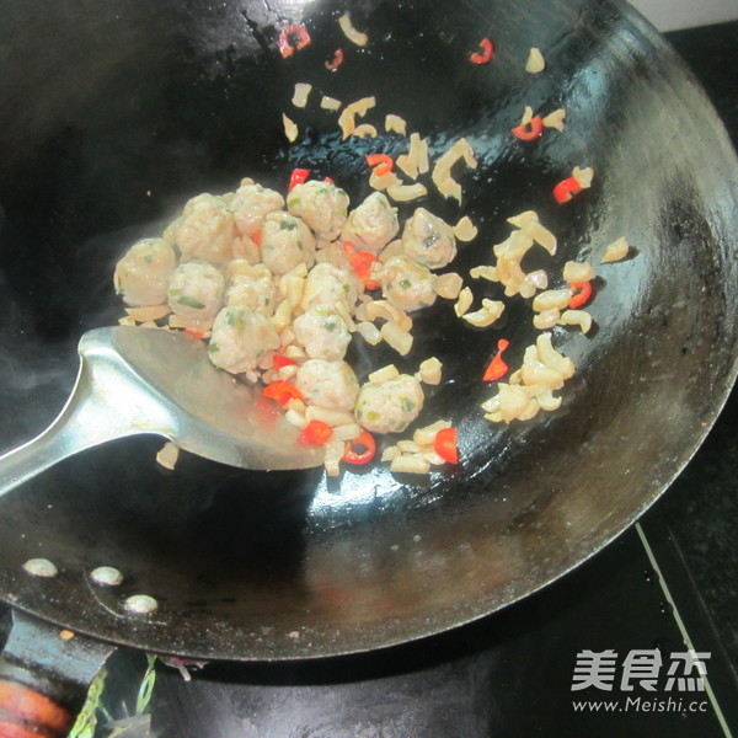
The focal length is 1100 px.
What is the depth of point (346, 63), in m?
0.470
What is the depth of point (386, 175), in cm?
47.0
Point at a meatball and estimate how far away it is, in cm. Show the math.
Pixel: (241, 340)
Opposite edges: (212, 361), (268, 319)
Apparent size = sqrt((268 - 212)**2 + (361 - 319)**2) = 70 px
Actual size ~ 2.7 cm
Depth = focal length * actual size / apparent size = 1100 * 2.7 / 70 = 42.4 cm
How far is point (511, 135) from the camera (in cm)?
46.5
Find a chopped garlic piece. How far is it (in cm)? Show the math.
Pixel: (448, 165)
Opposite edges: (440, 193), (465, 139)
Apparent size = sqrt((465 - 440)**2 + (193 - 139)**2) = 60 px
Actual size ~ 2.5 cm
Depth = focal length * actual size / apparent size = 1100 * 2.5 / 60 = 45.8 cm
